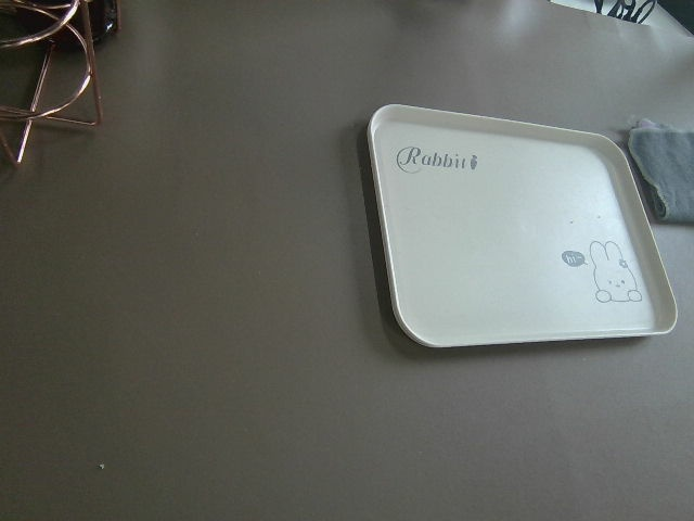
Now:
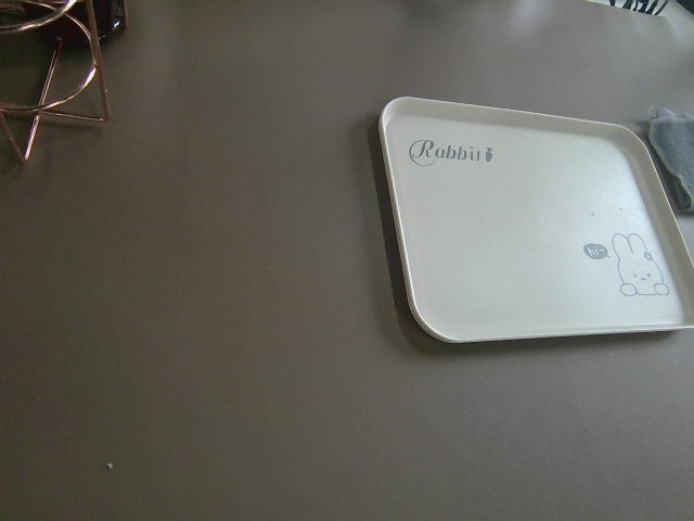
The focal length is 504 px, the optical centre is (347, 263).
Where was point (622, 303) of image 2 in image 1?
[597, 309]
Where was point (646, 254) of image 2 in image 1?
[621, 261]
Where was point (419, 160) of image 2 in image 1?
[405, 167]
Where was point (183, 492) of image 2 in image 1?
[173, 491]
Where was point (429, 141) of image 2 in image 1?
[416, 148]
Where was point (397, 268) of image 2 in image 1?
[382, 274]
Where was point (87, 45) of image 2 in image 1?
[79, 48]
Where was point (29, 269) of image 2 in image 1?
[22, 273]
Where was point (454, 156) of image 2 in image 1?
[440, 164]
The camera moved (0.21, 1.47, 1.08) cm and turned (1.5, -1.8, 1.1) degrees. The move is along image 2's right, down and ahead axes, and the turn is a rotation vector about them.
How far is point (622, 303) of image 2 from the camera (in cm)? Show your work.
Match in image 1: (597, 309)
Lens distortion: small
Without the rotation = (597, 309) rotated by (-1.5, 1.8, -1.1) degrees = (619, 318)
Shift in y = 318 - 303 = 15 px
Pixels from centre = 318 - 263 = 55 px
Depth = (focal length * move down - pixels from centre * move ahead) / shift = (504 * 1.47 - 55 * 1.08) / 15 = (740.88 - 59.4) / 15 = 681.48 / 15 = 45.4 cm
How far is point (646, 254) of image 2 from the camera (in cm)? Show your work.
Match in image 1: (621, 261)
Lens distortion: small
Without the rotation = (621, 261) rotated by (-1.5, 1.8, -1.1) degrees = (642, 269)
Shift in y = 269 - 254 = 15 px
Pixels from centre = 269 - 263 = 6 px
Depth = (focal length * move down - pixels from centre * move ahead) / shift = (504 * 1.47 - 6 * 1.08) / 15 = (740.88 - 6.48) / 15 = 734.4 / 15 = 49.0 cm
